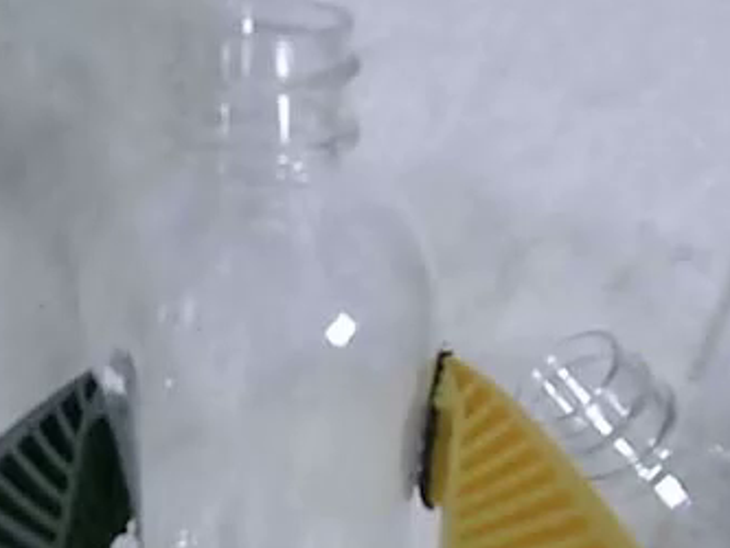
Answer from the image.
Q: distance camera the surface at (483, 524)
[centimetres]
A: roughly 10.5 centimetres
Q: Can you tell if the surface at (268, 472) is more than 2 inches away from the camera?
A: yep
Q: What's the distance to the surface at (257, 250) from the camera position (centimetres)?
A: roughly 14.7 centimetres
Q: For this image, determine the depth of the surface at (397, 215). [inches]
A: roughly 6.4 inches
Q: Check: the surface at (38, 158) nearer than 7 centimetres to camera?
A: nope
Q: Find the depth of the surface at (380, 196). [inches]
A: roughly 6.4 inches
